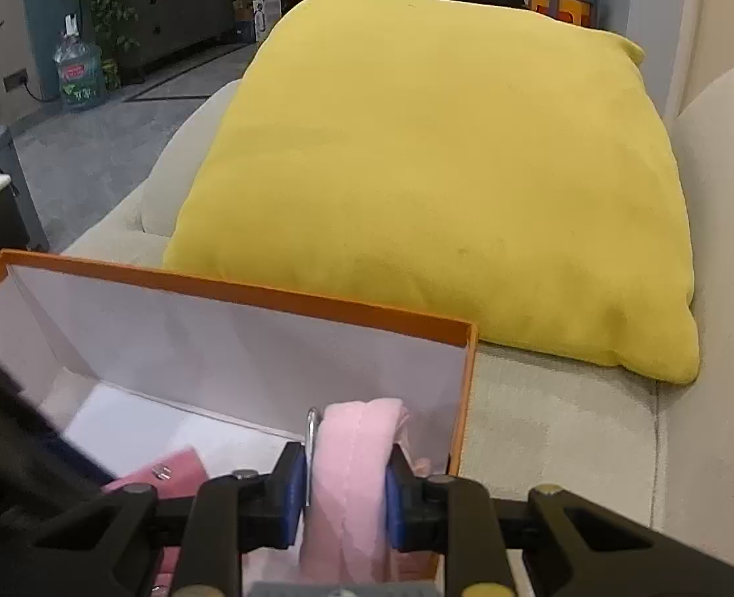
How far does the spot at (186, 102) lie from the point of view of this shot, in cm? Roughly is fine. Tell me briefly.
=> Its depth is about 224cm.
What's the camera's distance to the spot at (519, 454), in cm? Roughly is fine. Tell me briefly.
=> 29cm from the camera.
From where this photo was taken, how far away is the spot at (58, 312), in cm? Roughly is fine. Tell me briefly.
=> Looks like 27cm.
